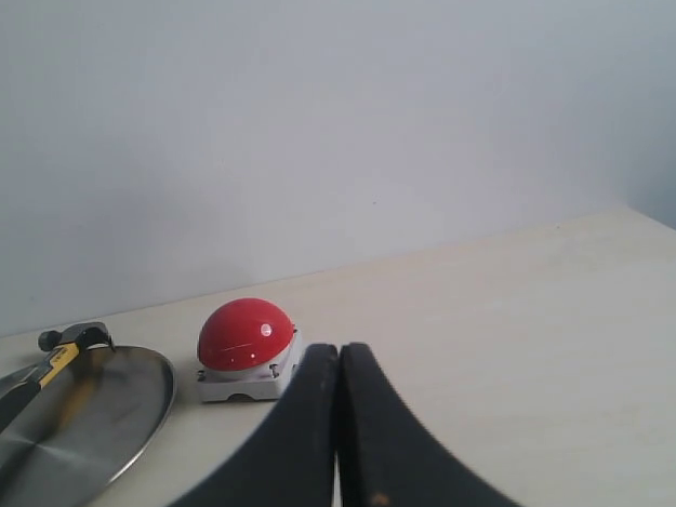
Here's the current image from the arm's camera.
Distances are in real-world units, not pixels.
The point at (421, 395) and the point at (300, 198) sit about 318 mm from each other.
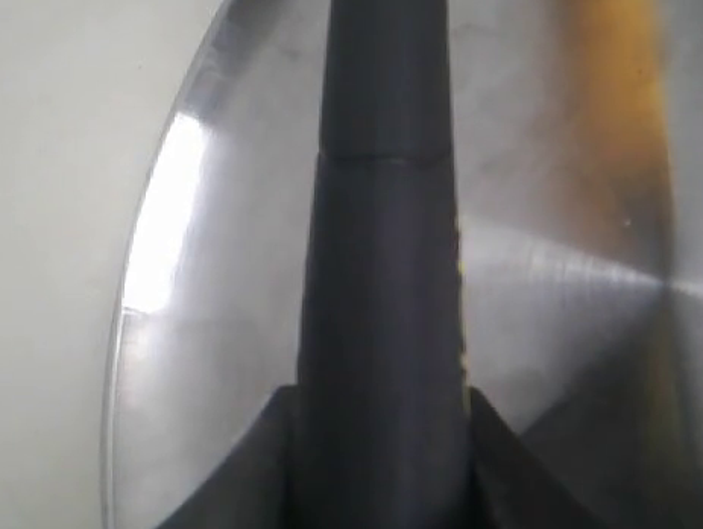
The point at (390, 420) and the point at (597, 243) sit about 64 mm from each other.
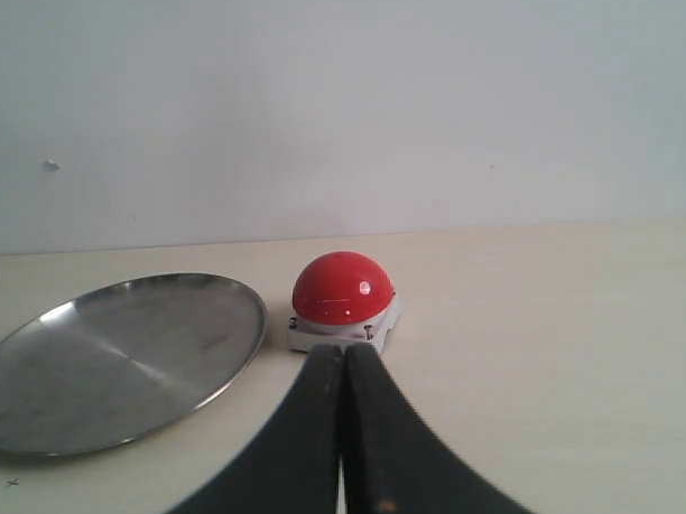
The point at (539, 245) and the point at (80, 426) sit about 491 mm from each other.
